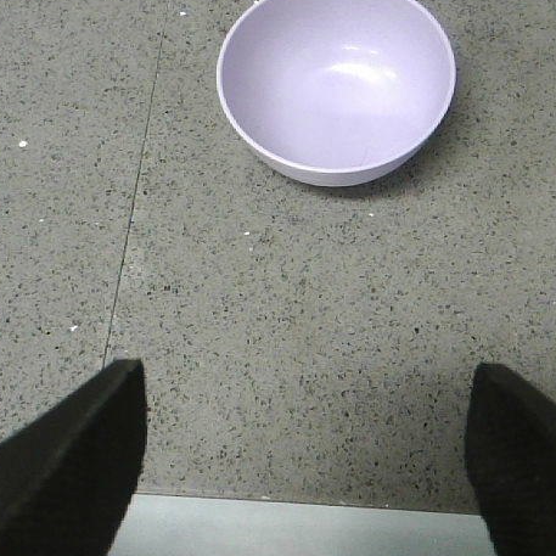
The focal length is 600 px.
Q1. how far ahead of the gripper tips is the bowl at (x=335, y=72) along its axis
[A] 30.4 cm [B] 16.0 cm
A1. A

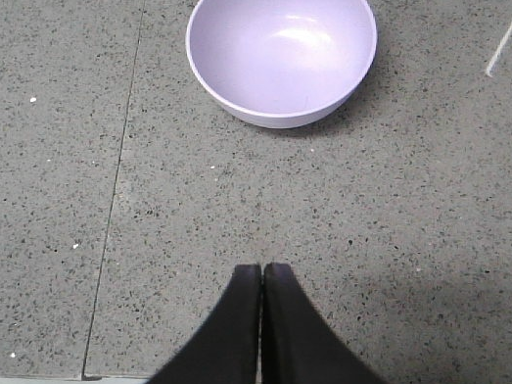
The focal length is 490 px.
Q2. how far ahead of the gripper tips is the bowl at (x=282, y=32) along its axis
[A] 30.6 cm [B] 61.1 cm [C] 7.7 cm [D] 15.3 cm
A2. A

